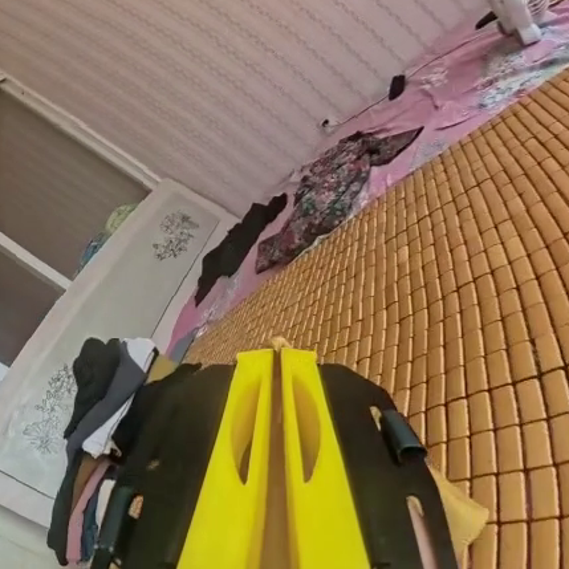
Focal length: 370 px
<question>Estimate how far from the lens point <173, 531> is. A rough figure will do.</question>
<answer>It's roughly 57 millimetres from the lens.</answer>
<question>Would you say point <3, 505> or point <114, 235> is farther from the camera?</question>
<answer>The more distant is point <114, 235>.</answer>
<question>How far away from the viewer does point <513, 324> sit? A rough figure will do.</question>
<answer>Roughly 304 millimetres from the viewpoint.</answer>
